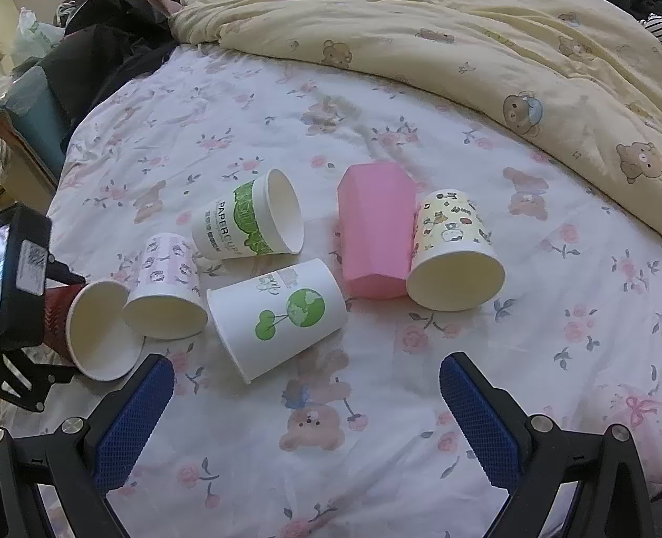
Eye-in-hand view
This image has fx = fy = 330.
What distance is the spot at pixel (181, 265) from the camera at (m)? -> It's about 0.238 metres away.
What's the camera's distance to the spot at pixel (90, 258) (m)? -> That's 0.316 metres.
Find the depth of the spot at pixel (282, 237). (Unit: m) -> The spot at pixel (282, 237) sits about 0.242 metres away.
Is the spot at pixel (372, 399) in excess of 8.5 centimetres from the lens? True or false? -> true
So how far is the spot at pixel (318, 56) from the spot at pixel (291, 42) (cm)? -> Somewhere around 6.4 centimetres.
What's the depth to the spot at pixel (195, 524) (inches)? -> About 6.4 inches.
